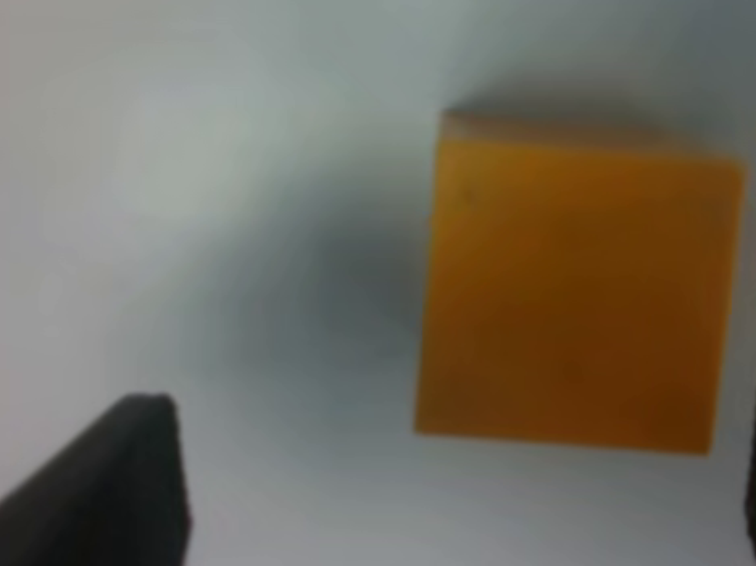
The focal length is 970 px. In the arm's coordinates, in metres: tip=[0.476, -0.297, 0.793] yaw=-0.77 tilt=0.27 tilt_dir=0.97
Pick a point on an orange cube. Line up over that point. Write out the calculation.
Orange cube: pixel (576, 291)
Going straight down, the gripper lands at: (457, 408)
Gap right in the image ≈ 0.015 m
Gap up in the image ≈ 0.016 m
Image right, in the arm's axes = (cos(yaw), sin(yaw)) = (cos(-0.77), sin(-0.77)) = (0.718, -0.696)
Image up, in the arm's axes = (-sin(yaw), cos(yaw)) = (0.696, 0.718)
Move = gap right · image right + gap up · image up = 0.015 · (0.718, -0.696) + 0.016 · (0.696, 0.718) = (0.022, 0.001) m
Target = tip + move = (0.476, -0.297) + (0.022, 0.001) = (0.498, -0.296) m
Length of the move = √(0.022² + 0.001²) = 0.022 m
Lined up already (within 0.02 m)? 0.022 ≥ 0.02, so no
